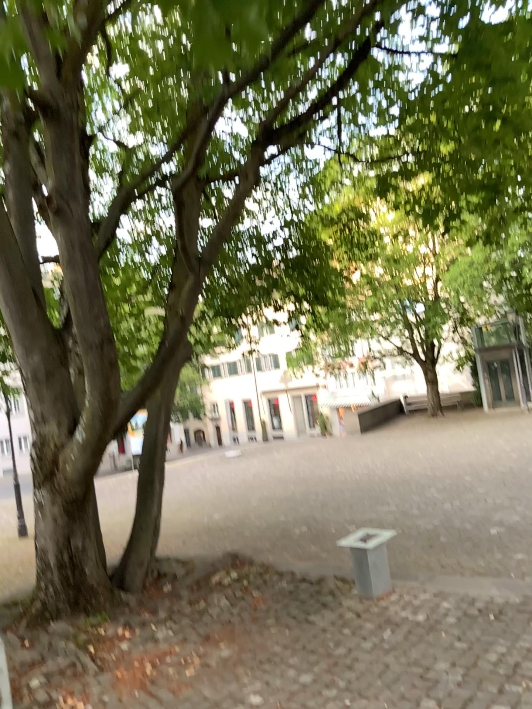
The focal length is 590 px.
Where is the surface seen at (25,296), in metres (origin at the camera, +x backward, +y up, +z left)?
(-4.25, 0.40, 1.74)

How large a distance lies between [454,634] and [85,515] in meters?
2.73

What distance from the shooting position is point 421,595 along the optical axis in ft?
13.4

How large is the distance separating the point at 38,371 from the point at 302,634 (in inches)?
100

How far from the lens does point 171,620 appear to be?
4203mm

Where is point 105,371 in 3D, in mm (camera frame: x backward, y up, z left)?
(-3859, -122, 1057)

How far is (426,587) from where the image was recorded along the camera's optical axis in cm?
420

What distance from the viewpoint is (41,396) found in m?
4.30

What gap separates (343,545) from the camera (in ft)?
14.2

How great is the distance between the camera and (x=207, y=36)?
1.27 meters

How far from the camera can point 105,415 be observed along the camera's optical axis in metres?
4.00

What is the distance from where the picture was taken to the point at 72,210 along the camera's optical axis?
3.55m

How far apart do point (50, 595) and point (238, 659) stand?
1706mm

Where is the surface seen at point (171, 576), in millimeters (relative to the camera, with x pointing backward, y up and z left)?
(-4918, -1862, 793)

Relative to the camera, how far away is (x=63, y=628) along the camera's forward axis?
418 cm
